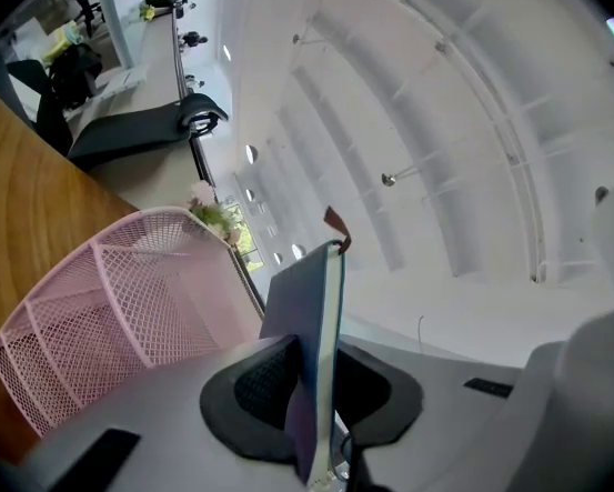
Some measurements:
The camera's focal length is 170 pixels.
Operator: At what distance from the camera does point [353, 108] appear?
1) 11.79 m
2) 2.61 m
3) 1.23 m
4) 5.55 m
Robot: 2
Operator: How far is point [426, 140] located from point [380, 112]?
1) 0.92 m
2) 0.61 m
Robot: 1
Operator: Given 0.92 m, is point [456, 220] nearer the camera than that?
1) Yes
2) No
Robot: 2
